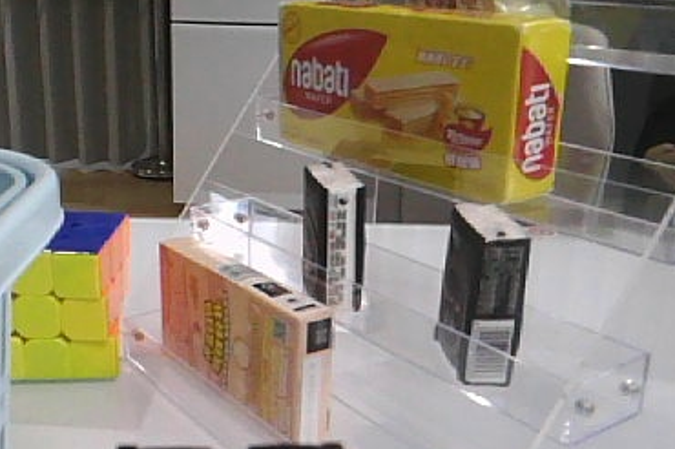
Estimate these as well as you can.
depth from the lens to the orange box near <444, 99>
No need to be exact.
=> About 0.47 m.
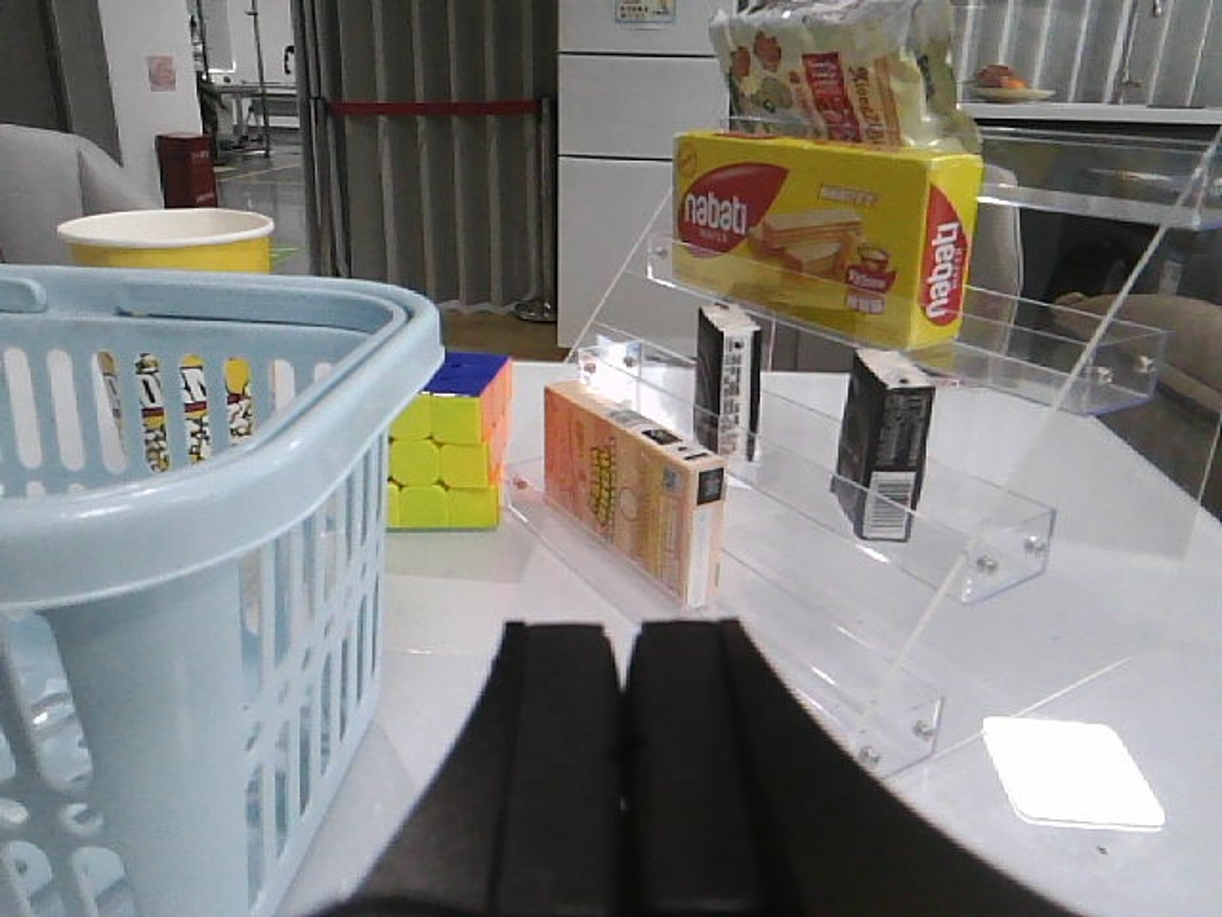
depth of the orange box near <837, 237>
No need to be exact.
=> About 0.47 m.
